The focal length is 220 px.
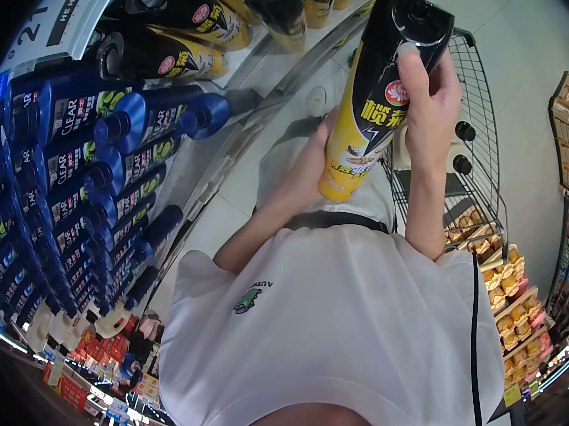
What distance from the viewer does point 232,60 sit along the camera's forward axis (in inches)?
13.83

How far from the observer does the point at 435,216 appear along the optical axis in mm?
222

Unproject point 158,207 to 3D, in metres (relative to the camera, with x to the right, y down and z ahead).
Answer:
(-0.365, -0.016, 0.560)

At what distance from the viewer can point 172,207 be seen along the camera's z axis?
637 millimetres

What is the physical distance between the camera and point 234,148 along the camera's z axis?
86.0 cm

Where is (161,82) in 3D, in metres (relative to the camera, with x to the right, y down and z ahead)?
(-0.198, -0.202, 0.257)

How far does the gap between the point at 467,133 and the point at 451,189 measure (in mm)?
395

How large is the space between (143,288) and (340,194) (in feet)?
2.833

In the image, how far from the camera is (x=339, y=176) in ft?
0.927

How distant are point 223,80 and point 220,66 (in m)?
0.049

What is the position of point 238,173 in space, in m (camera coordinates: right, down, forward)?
(-0.306, -0.259, 1.403)

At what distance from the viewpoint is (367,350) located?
157 mm

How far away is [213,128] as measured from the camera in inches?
12.39

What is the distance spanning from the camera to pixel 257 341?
0.189 m

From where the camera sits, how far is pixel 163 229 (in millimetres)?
559
